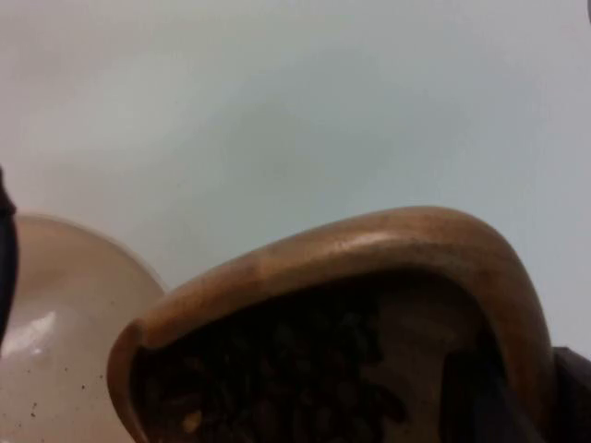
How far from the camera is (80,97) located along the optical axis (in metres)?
0.361

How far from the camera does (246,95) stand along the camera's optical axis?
0.394m

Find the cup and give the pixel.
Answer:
[370, 248]

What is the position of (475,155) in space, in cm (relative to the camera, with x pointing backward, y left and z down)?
(-44.5, -14.2, -6.5)

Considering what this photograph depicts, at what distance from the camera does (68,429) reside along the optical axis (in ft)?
1.059

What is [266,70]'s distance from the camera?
401 millimetres

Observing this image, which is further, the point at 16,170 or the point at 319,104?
the point at 319,104

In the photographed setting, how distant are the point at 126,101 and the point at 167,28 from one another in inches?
2.35

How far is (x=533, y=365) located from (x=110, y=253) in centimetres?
29.7

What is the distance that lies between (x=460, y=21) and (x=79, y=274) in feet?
1.132

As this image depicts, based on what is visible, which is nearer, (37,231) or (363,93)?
(37,231)

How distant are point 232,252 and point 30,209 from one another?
125 millimetres

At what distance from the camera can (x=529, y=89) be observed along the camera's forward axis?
467 mm

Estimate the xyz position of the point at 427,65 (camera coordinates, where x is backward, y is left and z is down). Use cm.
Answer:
(-44.0, -10.3, -13.4)

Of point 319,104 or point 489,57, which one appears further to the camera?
point 489,57

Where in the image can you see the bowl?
[55,332]

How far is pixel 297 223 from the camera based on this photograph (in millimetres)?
396

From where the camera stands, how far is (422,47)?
0.441m

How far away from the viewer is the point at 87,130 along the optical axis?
0.360m
